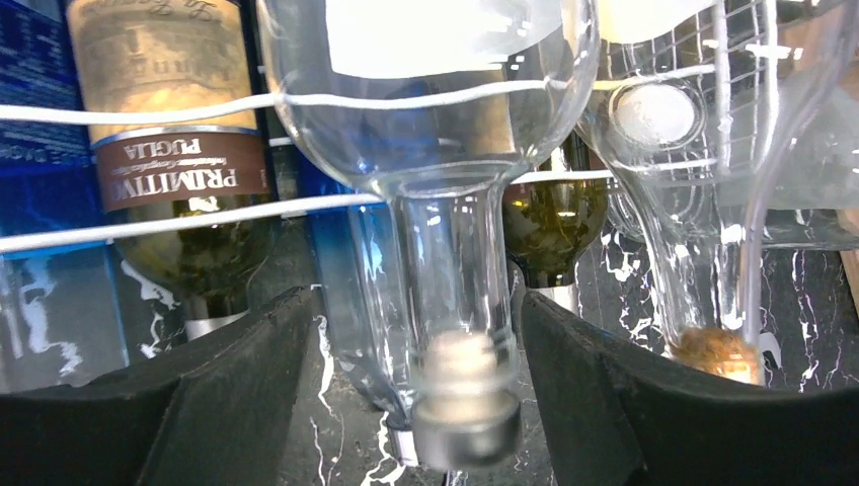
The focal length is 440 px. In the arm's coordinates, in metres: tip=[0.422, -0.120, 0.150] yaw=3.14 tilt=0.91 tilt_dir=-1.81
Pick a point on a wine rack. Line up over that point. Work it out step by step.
Wine rack: at (291, 208)
Spot straight below the gripper: (414, 299)
Gap right in the picture ≈ -0.040 m
Gap up in the picture ≈ 0.032 m
Picture right, in the arm's axes = (cos(yaw), sin(yaw)) = (cos(3.14), sin(3.14)) = (-1.000, 0.002)
Picture up, in the arm's axes = (-sin(yaw), cos(yaw)) = (-0.002, -1.000)
Move = gap right × picture right + gap up × picture up = -0.040 × (-1.000, 0.002) + 0.032 × (-0.002, -1.000) = (0.040, -0.032) m
Goal = tip + move = (0.422, -0.120) + (0.040, -0.032) = (0.462, -0.152) m
Length of the move = √(0.040² + (-0.032)²) = 0.051 m
Lined up to begin with (within 0.02 m)? 0.051 ≥ 0.02, so no
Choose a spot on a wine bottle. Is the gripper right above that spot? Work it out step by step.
Wine bottle: at (553, 210)
Spot straight below the gripper: (414, 299)
Gap right in the picture ≈ 0.095 m
Gap up in the picture ≈ 0.037 m
Picture right, in the arm's axes = (cos(yaw), sin(yaw)) = (cos(3.14), sin(3.14)) = (-1.000, 0.002)
Picture up, in the arm's axes = (-sin(yaw), cos(yaw)) = (-0.002, -1.000)
Move = gap right × picture right + gap up × picture up = 0.095 × (-1.000, 0.002) + 0.037 × (-0.002, -1.000) = (-0.095, -0.037) m
Goal = tip + move = (0.422, -0.120) + (-0.095, -0.037) = (0.327, -0.157) m
Length of the move = √((-0.095)² + (-0.037)²) = 0.102 m
Lined up (within 0.02 m)? 0.102 ≥ 0.02, so no
